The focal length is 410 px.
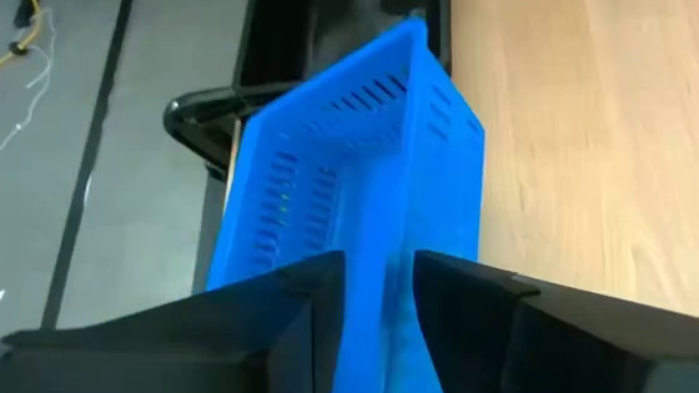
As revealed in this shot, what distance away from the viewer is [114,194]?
1323mm

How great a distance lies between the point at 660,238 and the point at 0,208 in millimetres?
1957

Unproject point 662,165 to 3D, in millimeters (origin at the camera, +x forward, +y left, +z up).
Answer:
(186, -144, 14)

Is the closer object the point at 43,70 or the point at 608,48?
the point at 608,48

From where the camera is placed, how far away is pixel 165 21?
147.9cm

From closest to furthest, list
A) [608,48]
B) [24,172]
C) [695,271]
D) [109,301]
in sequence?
[695,271], [608,48], [109,301], [24,172]

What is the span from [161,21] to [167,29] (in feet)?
0.183

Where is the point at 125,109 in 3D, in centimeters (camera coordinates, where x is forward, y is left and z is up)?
(142.1, 79.9, 31.2)

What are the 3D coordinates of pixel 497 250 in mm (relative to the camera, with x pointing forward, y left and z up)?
(200, -73, -27)

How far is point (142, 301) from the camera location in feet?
3.848

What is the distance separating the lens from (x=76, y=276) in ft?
4.189

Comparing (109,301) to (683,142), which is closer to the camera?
(683,142)

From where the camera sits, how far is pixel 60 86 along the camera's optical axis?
1.574 m

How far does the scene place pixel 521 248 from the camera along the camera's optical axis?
0.196m

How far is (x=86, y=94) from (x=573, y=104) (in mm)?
1744

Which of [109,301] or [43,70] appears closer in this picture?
[109,301]

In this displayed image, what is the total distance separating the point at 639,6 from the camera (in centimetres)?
20.9

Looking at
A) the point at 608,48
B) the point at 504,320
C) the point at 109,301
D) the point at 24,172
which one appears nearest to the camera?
the point at 504,320

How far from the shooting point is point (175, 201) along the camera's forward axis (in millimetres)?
1238

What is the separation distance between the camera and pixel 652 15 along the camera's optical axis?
20.6 centimetres

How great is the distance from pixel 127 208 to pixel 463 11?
4.314ft

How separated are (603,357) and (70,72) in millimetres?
1975

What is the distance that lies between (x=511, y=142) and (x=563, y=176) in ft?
0.100
